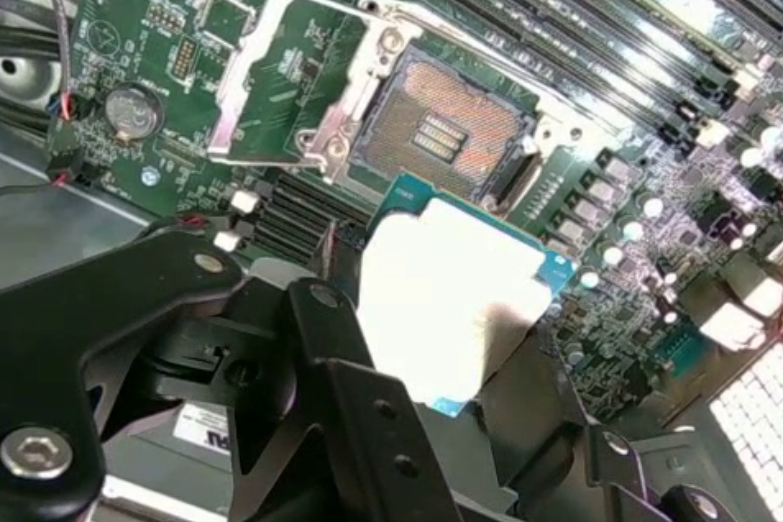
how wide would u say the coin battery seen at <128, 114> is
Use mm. roughly 22 mm
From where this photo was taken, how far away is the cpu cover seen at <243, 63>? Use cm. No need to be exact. roughly 20 cm
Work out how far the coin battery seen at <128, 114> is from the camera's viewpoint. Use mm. roughly 258 mm
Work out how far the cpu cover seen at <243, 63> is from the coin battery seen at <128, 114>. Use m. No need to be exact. roughly 0.08 m
